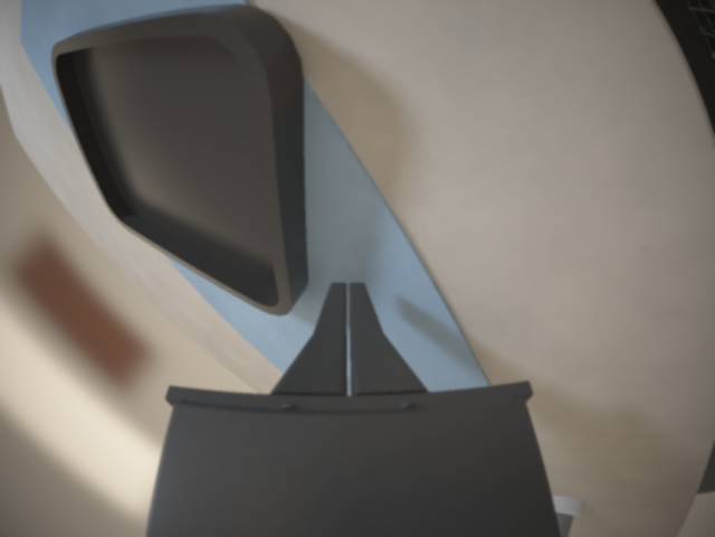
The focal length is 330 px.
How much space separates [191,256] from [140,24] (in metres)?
0.153

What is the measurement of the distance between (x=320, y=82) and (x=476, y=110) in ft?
0.162

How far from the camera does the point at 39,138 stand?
0.857 ft

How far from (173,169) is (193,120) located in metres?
0.046

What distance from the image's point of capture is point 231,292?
0.632 ft

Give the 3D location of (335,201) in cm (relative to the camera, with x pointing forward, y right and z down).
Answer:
(12.4, -0.8, -2.6)

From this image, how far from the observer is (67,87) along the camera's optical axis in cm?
13.1

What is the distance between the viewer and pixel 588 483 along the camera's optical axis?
0.236m

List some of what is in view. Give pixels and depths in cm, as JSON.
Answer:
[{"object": "tray", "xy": [198, 141], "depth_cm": 12.9}]

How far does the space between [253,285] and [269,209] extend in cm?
8.7

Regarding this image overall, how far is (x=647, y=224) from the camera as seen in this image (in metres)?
0.071

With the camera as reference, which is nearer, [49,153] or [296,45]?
[296,45]

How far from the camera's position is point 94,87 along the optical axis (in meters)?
0.133

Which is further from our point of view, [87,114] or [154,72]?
[87,114]

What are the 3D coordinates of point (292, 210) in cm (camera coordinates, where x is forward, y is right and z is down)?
(12.4, -2.5, -2.2)

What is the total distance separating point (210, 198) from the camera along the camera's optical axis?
0.514ft

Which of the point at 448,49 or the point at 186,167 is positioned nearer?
the point at 448,49

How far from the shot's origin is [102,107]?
144mm
